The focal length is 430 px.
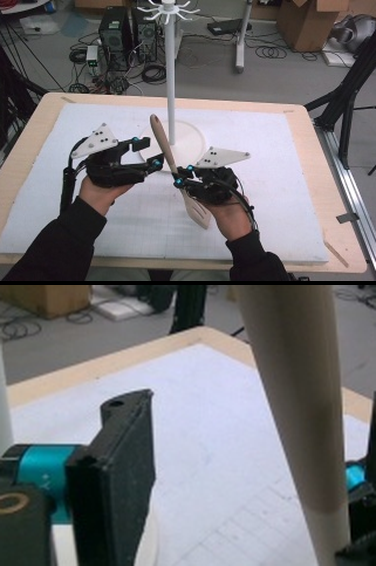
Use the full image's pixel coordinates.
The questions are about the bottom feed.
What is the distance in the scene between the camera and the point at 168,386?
0.549 m

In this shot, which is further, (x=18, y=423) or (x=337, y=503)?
(x=18, y=423)

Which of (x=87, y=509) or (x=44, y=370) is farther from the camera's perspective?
(x=44, y=370)

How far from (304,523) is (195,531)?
98 millimetres

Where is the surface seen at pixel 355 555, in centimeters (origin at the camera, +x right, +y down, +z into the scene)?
(5.5, 4.3, 13.9)

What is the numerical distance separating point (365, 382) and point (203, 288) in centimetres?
100.2

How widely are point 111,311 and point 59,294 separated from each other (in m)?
0.266

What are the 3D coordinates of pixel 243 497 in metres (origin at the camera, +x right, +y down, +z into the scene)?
(0.052, 0.067, 0.396)

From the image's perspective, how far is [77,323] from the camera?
218.5 centimetres

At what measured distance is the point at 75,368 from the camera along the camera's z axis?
0.600 m

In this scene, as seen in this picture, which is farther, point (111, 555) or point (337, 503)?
point (337, 503)

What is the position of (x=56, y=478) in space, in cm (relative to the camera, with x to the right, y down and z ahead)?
(-2.4, 1.0, 8.0)

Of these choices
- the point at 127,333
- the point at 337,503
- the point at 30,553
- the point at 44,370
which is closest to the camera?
the point at 30,553

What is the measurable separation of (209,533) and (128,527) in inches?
11.19

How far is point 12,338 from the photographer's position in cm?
196.5

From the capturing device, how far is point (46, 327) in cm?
210.4

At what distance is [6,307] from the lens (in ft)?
7.388

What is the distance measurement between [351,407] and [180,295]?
0.988 metres

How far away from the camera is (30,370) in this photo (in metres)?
1.760

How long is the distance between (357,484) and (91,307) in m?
2.344

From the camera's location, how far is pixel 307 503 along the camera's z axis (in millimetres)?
128

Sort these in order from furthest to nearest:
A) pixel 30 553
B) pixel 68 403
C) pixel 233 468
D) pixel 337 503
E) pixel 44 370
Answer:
pixel 44 370 > pixel 68 403 > pixel 233 468 > pixel 337 503 > pixel 30 553

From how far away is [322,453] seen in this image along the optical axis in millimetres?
114
